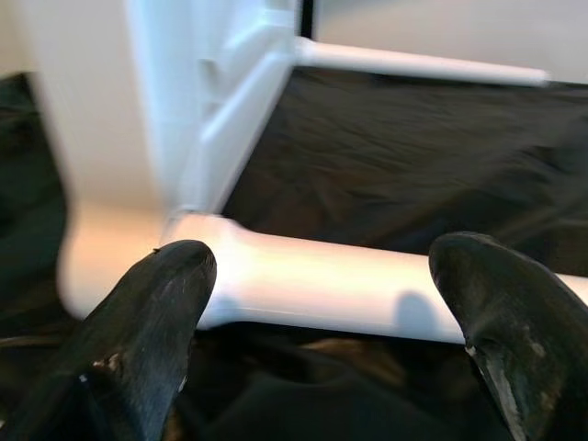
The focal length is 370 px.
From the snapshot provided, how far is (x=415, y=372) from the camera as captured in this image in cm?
13.8

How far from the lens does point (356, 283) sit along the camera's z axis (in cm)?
13.8

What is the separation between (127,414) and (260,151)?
0.807ft

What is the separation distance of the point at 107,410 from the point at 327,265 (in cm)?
9.4

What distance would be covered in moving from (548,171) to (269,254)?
0.253 meters

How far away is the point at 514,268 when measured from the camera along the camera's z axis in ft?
0.237

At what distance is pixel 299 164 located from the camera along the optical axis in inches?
10.87

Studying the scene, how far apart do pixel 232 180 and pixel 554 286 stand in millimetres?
206

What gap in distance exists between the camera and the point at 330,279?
138mm

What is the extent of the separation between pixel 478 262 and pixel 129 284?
72 mm

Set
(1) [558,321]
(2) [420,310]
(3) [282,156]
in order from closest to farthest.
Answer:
(1) [558,321] → (2) [420,310] → (3) [282,156]

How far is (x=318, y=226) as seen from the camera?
0.208m

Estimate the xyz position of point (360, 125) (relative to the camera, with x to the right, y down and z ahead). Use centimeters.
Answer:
(6.4, -8.4, 35.8)

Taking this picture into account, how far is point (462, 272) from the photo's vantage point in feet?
0.282

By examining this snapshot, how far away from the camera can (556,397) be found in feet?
0.195

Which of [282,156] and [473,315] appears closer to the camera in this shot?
[473,315]

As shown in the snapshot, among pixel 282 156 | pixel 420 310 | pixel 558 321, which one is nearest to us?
pixel 558 321

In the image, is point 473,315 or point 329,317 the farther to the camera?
point 329,317

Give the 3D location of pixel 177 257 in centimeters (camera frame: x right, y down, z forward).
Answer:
(-2.6, 1.0, 8.3)

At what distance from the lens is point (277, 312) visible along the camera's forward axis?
0.455 feet

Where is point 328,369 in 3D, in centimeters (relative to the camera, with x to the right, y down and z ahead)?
(1.3, 5.8, 13.7)

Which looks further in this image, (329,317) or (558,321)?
(329,317)

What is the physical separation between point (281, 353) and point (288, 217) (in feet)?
0.285
